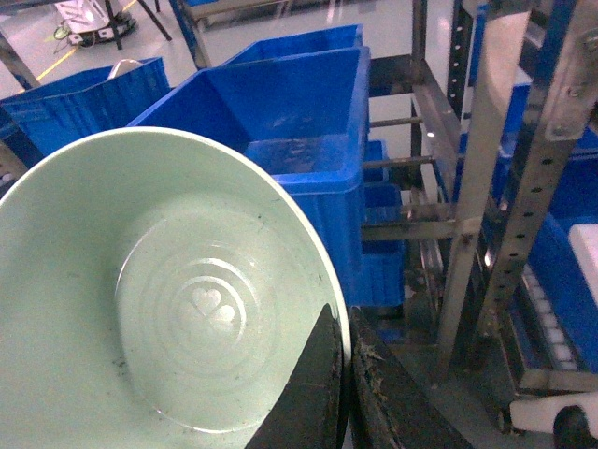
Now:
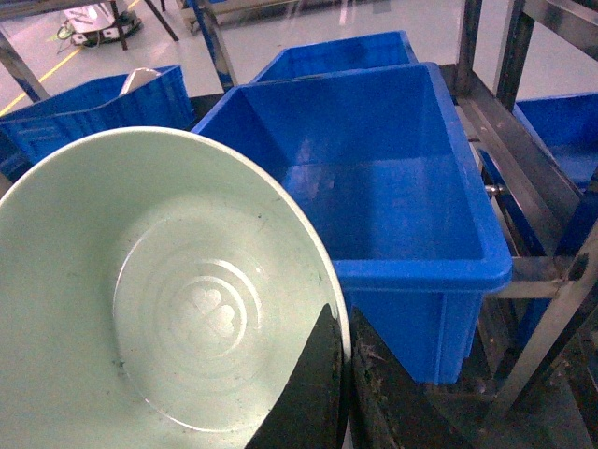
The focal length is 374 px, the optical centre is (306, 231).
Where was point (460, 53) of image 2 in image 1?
[413, 45]
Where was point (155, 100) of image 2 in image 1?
[137, 88]
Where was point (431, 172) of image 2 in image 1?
hidden
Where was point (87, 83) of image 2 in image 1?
[76, 74]
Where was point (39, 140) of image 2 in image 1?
[29, 121]
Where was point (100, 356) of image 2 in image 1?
moved
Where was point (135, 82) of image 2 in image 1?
[118, 72]
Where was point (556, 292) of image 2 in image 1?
[453, 231]
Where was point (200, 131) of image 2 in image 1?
[163, 104]
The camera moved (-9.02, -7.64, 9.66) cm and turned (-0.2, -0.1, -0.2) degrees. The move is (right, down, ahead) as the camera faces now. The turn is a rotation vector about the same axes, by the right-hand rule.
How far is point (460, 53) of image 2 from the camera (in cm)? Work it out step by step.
Same point in image 1: (413, 45)
Lens distortion: small
Without the rotation = (413, 45) rotated by (0.2, 0.1, 0.2) degrees = (415, 44)
Parallax in x = 415 - 460 = -45 px
Pixels from centre = 415 - 306 = 109 px
Depth = (focal length × move right - pixels from centre × move ahead) / parallax = (374 × (-9.02) - 109 × 9.66) / (-45) = (-3373.48 - 1052.94) / (-45) = -4426.42 / (-45) = 98.4 cm
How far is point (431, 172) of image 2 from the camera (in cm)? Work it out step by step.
Same point in image 1: hidden, so can't triangulate
Depth ≈ 57.1 cm
